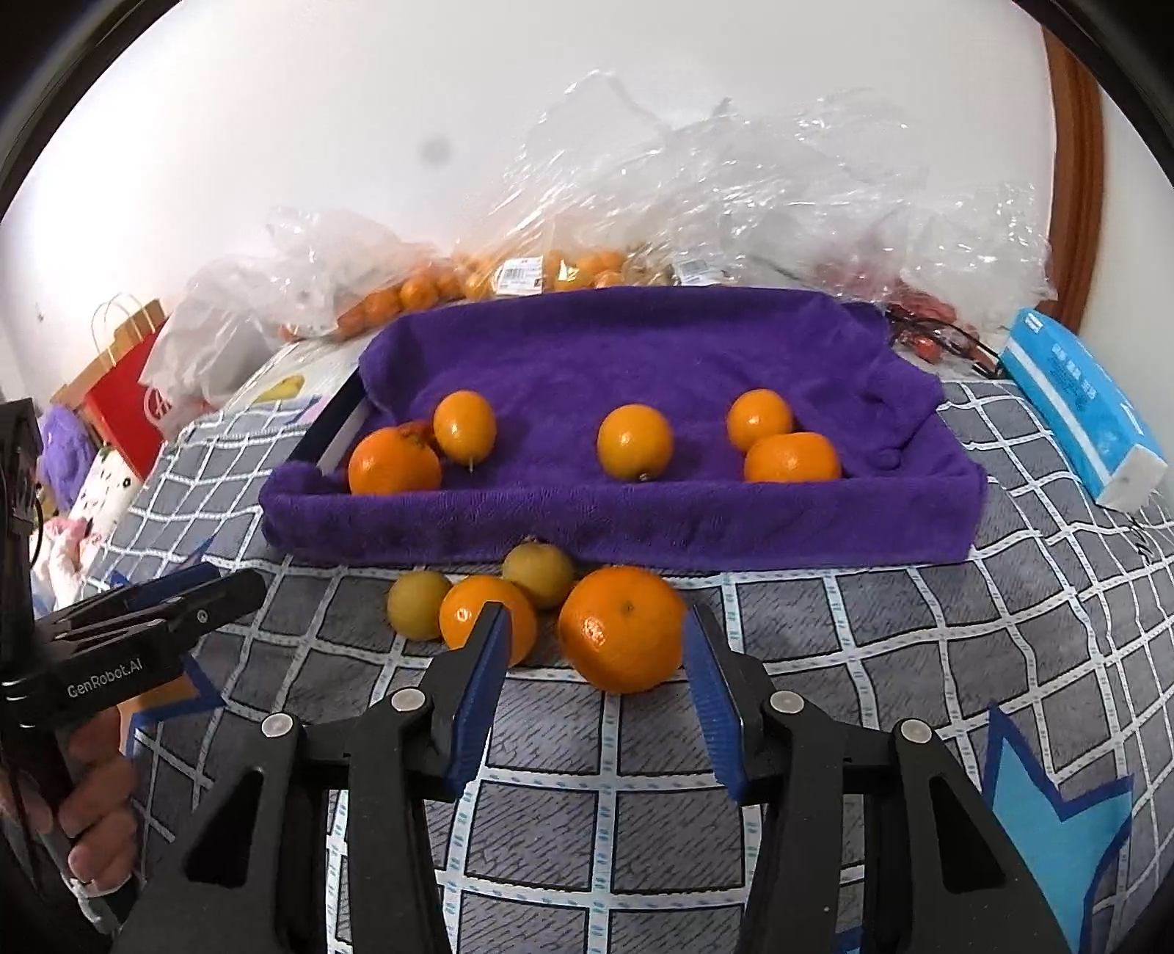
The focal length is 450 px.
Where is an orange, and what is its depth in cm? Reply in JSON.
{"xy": [621, 621], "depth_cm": 12.8}
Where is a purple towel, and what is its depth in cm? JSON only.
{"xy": [552, 362], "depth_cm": 28.9}
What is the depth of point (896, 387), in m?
0.19
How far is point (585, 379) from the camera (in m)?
0.27
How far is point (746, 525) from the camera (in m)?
0.15
